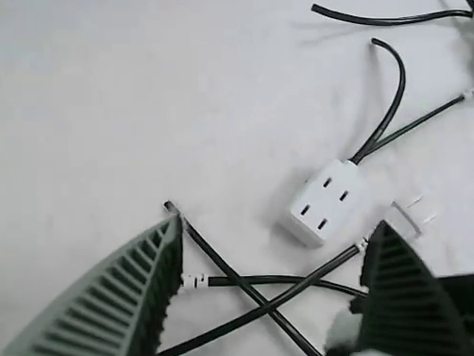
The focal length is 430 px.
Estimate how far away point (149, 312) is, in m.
0.10
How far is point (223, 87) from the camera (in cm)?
31.8
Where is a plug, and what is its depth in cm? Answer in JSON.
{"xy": [327, 199], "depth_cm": 26.0}
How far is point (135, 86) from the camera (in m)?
0.32
